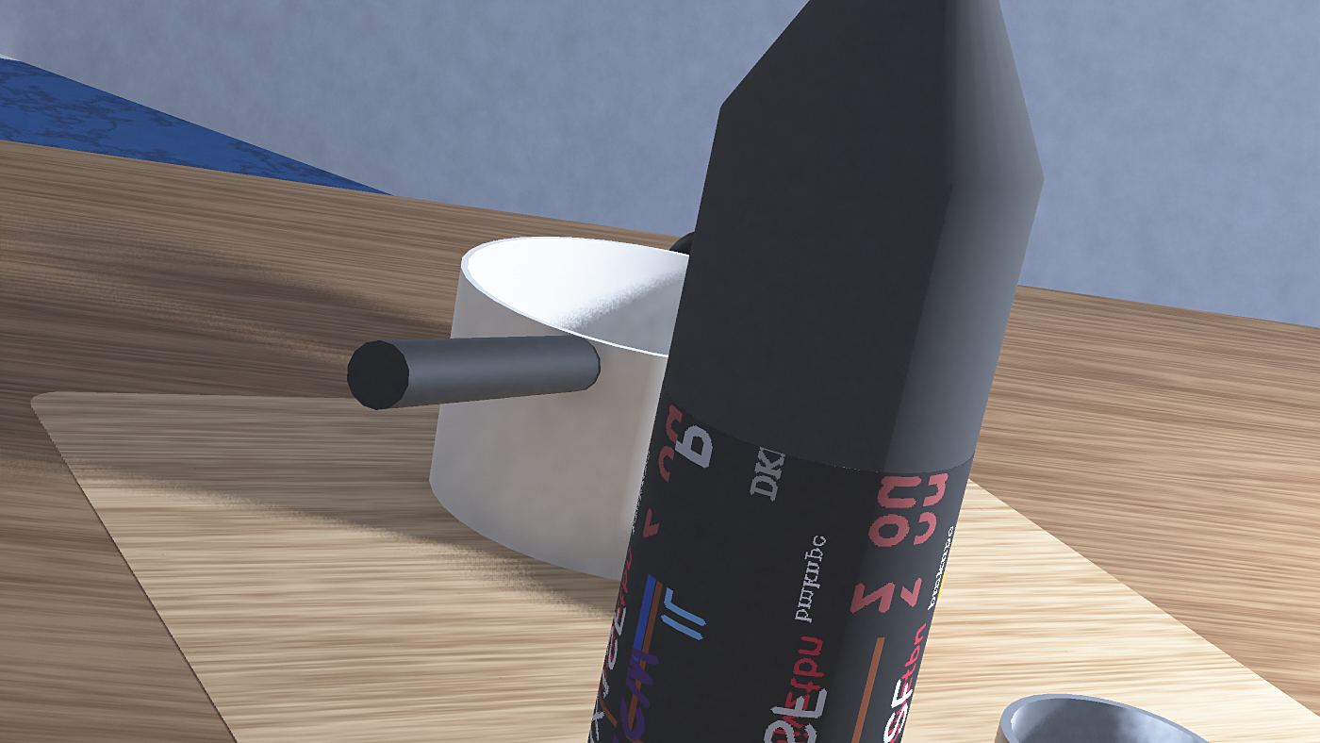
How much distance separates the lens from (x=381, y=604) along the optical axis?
0.803 m

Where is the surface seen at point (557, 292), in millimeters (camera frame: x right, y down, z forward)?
(-46, -36, 991)

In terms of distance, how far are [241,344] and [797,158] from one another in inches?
22.05

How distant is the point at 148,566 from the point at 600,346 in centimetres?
18.7

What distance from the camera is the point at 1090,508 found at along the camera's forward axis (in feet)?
3.523

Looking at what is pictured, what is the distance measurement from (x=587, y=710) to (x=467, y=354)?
0.131 metres

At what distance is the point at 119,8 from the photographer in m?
4.890

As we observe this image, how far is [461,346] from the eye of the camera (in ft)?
2.398

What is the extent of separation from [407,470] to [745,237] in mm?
406

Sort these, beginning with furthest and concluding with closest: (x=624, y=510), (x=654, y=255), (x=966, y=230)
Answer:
(x=654, y=255)
(x=624, y=510)
(x=966, y=230)

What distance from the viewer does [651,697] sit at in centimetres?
59.9

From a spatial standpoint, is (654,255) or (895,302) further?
(654,255)

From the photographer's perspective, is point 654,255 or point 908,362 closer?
point 908,362

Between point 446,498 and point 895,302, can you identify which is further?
point 446,498

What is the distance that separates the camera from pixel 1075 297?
1.505m

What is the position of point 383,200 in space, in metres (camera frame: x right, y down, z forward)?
(-0.174, -0.108, 1.380)

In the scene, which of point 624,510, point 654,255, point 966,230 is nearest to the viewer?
point 966,230

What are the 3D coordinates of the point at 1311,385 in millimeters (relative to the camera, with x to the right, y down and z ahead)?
(417, 9, 1401)

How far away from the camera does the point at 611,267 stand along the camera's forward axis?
0.997 meters

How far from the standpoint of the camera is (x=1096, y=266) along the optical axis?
378.1 centimetres

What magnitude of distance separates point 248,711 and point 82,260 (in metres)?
0.488

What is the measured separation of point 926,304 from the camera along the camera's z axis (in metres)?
0.555

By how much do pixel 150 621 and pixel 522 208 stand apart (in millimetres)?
3667
